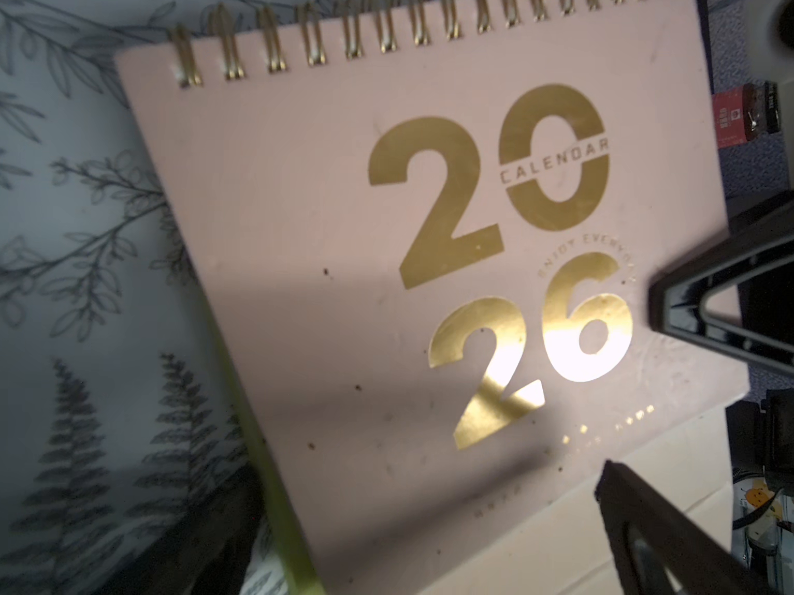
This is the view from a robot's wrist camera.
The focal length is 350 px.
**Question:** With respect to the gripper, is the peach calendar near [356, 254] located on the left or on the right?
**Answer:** left

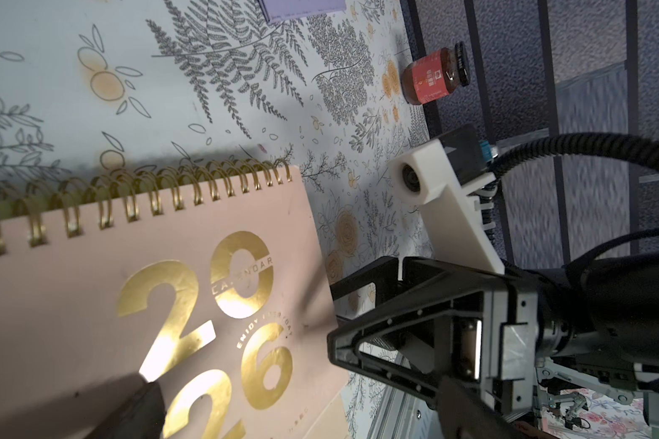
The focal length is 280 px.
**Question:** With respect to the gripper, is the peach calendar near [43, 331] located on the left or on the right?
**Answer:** left

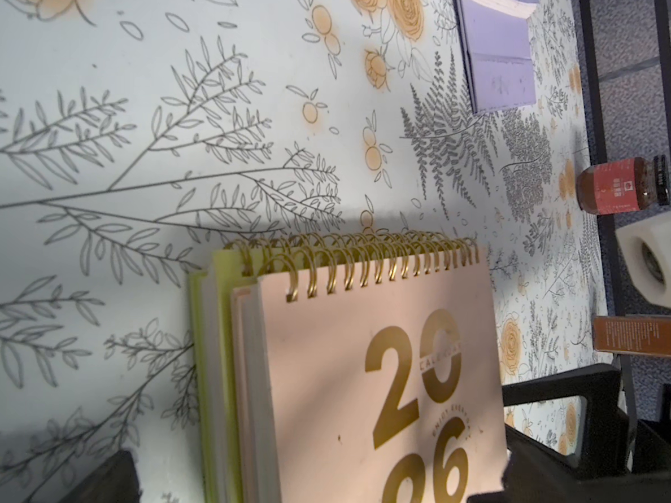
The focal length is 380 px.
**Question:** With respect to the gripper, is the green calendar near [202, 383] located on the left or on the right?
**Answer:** left

